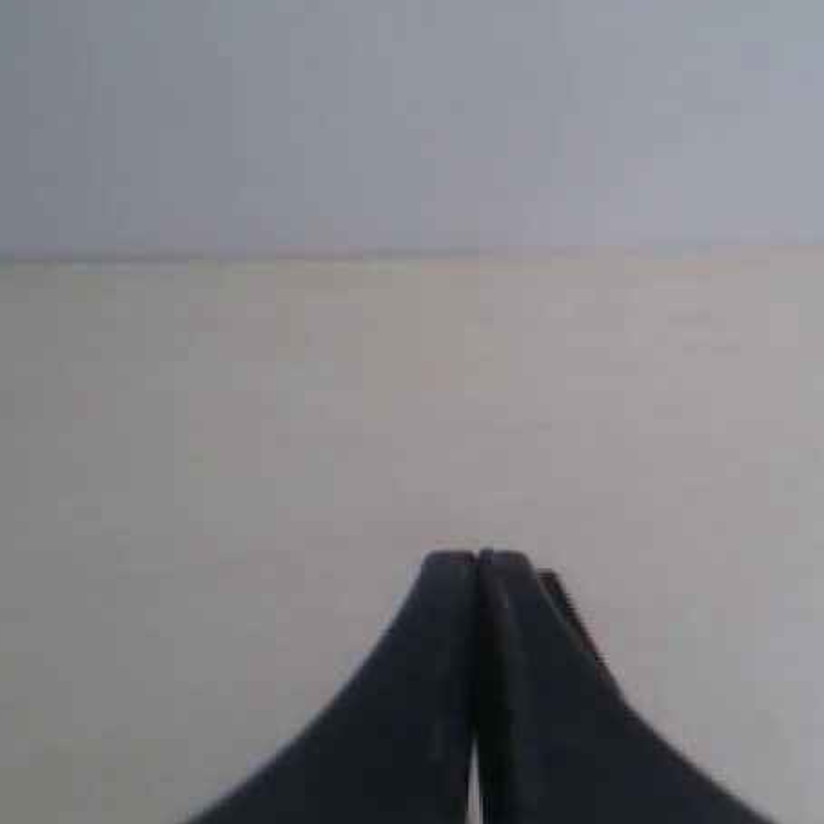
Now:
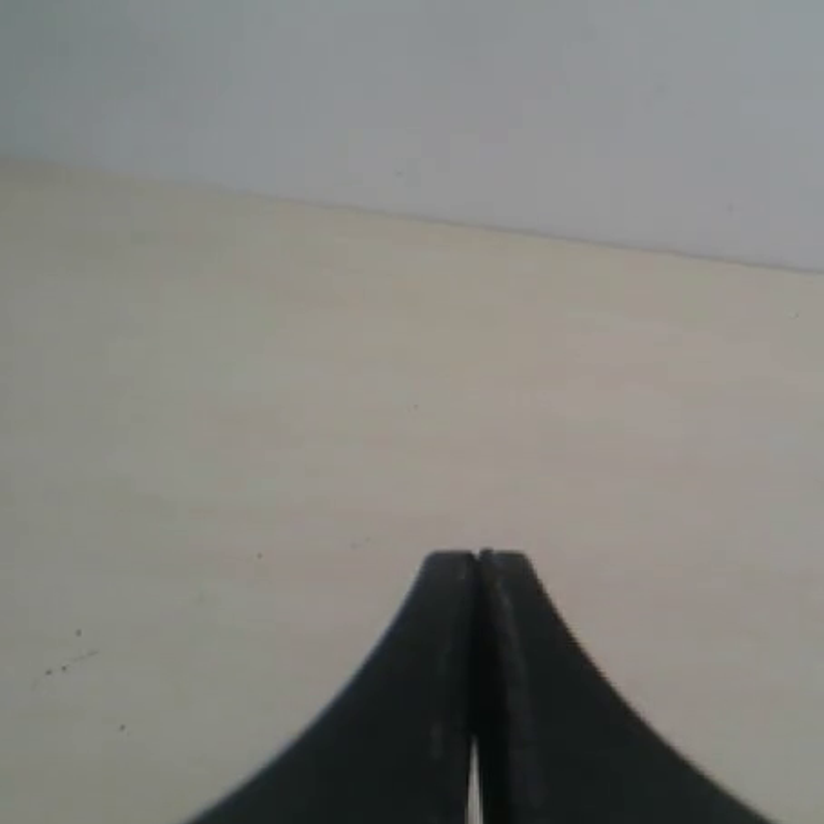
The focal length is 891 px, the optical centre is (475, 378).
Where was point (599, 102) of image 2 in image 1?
[143, 137]
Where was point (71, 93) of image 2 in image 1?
out of view
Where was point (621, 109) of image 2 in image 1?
[170, 142]
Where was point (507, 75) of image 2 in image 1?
[23, 117]
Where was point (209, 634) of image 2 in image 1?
out of view
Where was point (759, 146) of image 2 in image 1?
[326, 165]
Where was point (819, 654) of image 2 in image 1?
hidden
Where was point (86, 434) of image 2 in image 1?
out of view
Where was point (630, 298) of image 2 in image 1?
[215, 347]
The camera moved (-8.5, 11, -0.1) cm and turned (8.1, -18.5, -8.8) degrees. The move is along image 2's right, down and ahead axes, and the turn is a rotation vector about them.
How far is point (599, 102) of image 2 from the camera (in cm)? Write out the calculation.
Same point in image 1: (143, 137)
Lens distortion: small
Without the rotation = (143, 137) rotated by (-8.1, 18.5, 8.8) degrees = (476, 256)
Parallax in y = 256 - 102 = 154 px
Pixels from centre = 256 - 378 = -122 px
Depth = (focal length * move down - pixels from centre * move ahead) / parallax = (891 * 11 - (-122) * (-0.1)) / 154 = (9801 - 12.2) / 154 = 9788.8 / 154 = 63.6 cm
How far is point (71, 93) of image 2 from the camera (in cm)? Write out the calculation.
Same point in image 1: out of view, so can't triangulate
Estimated depth: about 63.8 cm
